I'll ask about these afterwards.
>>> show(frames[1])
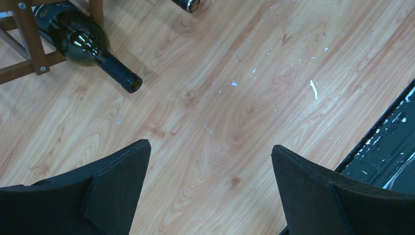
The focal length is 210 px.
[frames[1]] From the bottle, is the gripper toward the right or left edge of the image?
Right.

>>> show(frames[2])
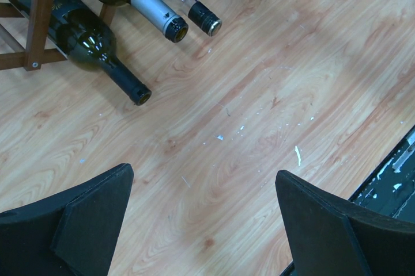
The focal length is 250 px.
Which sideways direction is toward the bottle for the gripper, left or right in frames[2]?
Left.

